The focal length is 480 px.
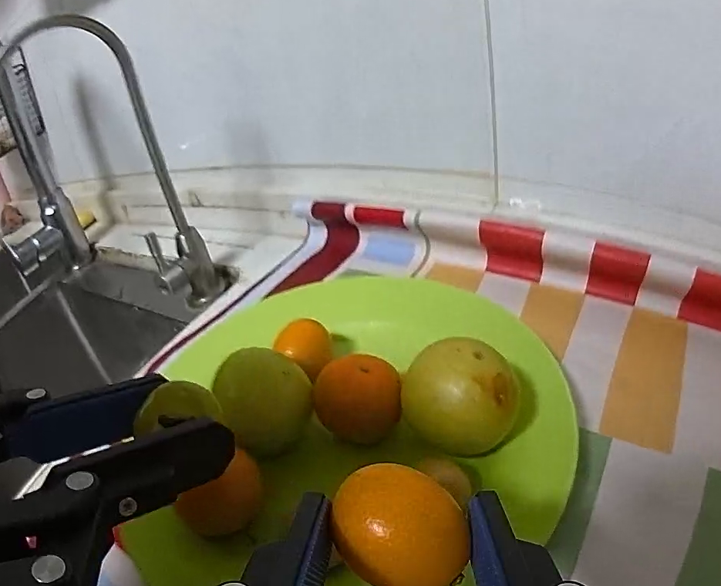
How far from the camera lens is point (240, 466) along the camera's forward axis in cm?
17.4

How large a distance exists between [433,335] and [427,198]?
0.387 ft

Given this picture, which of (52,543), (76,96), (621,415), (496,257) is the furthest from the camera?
(76,96)

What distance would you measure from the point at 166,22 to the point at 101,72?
0.489 ft

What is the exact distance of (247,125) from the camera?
15.50 inches

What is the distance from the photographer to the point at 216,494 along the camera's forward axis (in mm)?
164

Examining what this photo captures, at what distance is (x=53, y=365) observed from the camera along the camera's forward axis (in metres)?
0.372

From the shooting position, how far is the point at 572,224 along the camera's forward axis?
27.6 cm

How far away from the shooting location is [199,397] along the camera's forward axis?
0.137 metres

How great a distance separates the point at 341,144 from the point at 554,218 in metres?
0.168

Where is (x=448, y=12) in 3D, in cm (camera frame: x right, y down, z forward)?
(4.9, -17.6, 25.4)

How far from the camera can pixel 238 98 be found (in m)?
0.383

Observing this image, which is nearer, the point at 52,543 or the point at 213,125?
the point at 52,543

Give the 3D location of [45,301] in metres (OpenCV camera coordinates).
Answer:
(-0.389, -0.008, 0.495)

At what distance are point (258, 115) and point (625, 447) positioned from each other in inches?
14.26

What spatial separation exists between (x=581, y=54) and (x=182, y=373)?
11.46 inches

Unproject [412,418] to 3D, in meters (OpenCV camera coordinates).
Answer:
(0.021, 0.050, 0.186)

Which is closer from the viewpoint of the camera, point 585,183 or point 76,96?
point 585,183

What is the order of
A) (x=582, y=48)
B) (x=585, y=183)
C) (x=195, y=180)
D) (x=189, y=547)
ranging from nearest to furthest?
(x=189, y=547), (x=582, y=48), (x=585, y=183), (x=195, y=180)

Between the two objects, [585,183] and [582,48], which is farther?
[585,183]

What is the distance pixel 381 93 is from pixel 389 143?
0.124 ft

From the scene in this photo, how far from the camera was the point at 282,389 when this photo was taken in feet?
0.651

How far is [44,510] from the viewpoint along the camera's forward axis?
0.241ft
